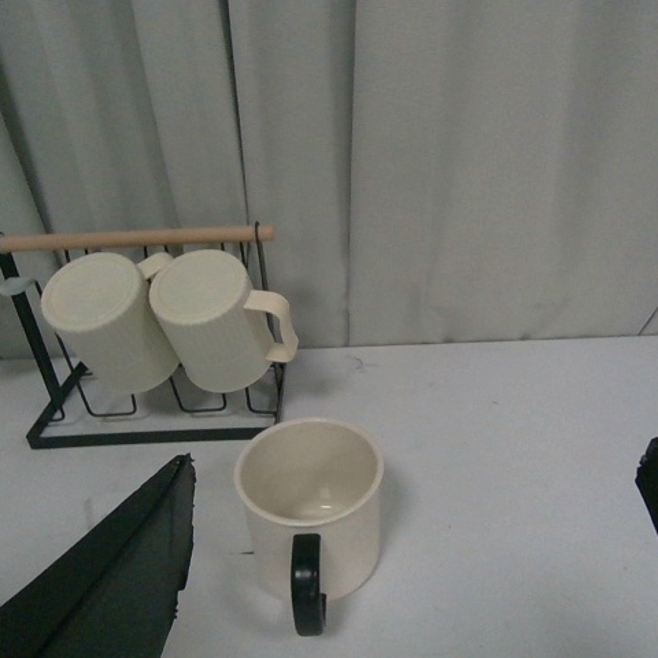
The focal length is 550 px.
The distance from the gripper fingertips to the cup at (309, 476) is what?
[1] 31.9 cm [2] 165.8 cm [3] 95.7 cm [4] 55.2 cm
-> [1]
